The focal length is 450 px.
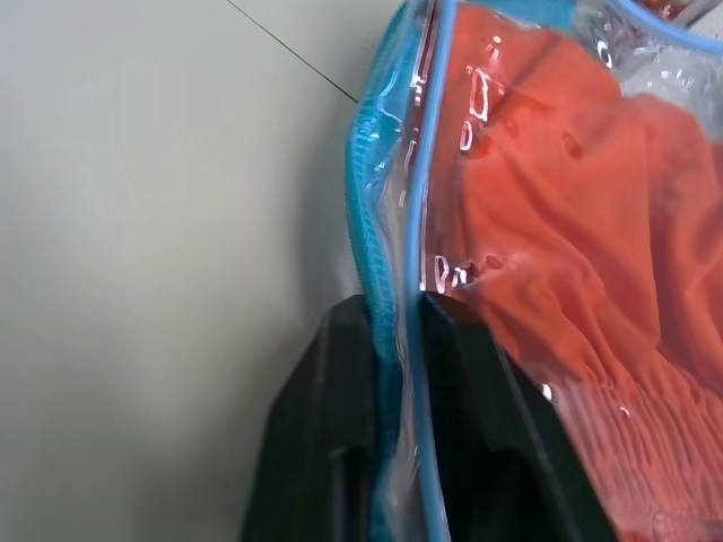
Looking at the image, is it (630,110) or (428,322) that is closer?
(428,322)

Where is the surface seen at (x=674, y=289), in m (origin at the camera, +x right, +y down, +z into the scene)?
(0.092, 0.005, 0.127)

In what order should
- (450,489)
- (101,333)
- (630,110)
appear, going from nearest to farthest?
(450,489)
(101,333)
(630,110)

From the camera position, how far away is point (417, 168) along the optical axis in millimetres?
105

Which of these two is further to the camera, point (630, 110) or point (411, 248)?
point (630, 110)

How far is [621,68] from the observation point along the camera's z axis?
0.481 ft

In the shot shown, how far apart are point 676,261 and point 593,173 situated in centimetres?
3.6

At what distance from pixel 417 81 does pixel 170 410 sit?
3.82 inches

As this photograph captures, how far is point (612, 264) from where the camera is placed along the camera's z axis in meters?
0.12

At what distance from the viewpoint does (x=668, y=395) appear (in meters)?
0.11

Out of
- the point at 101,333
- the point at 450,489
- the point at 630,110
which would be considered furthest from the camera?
the point at 630,110

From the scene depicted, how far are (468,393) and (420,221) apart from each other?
0.150 feet

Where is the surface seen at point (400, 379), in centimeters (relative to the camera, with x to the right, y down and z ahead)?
(0.9, 2.1, 8.5)

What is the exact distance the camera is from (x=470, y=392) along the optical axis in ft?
0.21

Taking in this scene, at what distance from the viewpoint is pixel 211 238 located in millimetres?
121

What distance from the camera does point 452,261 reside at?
0.11m

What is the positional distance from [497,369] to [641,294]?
3.12 inches

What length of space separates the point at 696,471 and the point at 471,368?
83mm

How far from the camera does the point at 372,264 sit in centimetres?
8.8

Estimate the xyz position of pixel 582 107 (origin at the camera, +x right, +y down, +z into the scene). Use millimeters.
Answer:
(70, -50, 136)

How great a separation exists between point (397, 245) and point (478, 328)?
0.03m

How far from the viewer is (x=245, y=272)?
0.12 meters

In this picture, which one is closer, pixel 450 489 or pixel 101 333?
pixel 450 489
